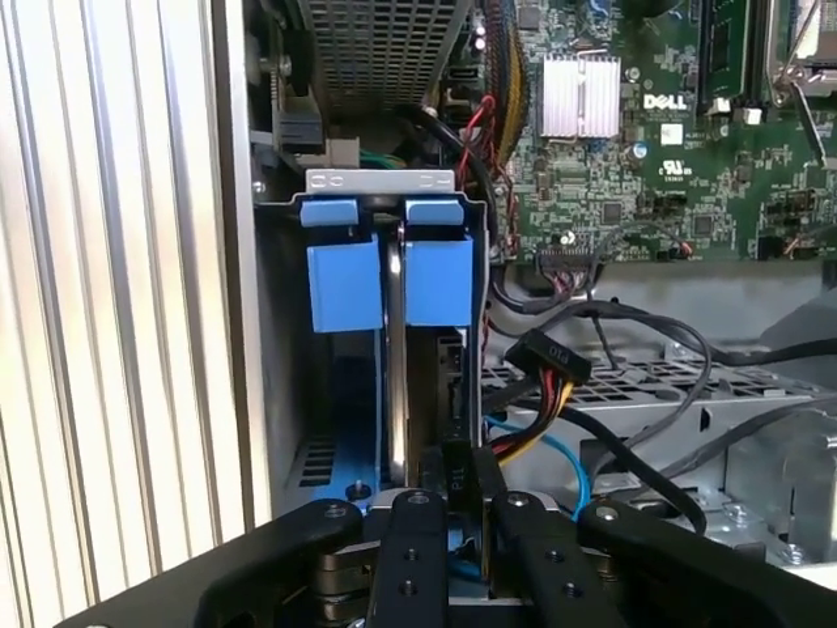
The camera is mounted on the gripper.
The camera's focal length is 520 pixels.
(1) If y increases upward from the bottom of the image, is the y of the silver heatsink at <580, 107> minus the y of the black connector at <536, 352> positive or negative?
Solution: positive
(2) Is there more horizontal room between the motherboard at <734, 179> and the left edge of the photo than between it and the right edge?
Solution: yes
